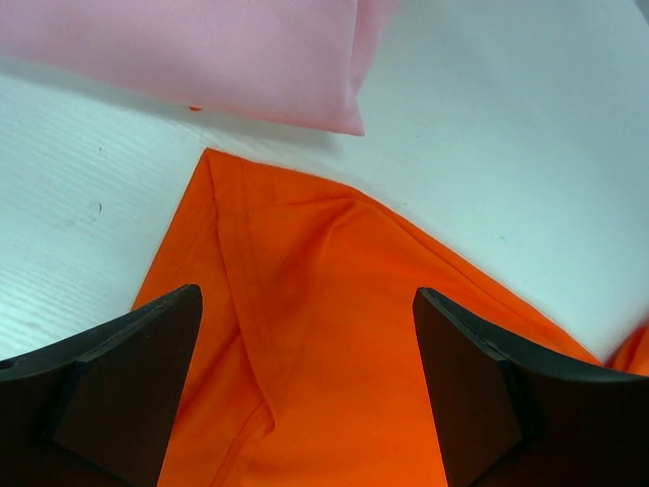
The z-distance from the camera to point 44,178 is eighteen centimetres.
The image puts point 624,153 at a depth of thirty-one centimetres.
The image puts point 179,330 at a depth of thirteen centimetres.
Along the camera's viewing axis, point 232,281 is twenty-two centimetres out.
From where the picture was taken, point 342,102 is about seventeen centimetres away.
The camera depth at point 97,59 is fifteen centimetres.
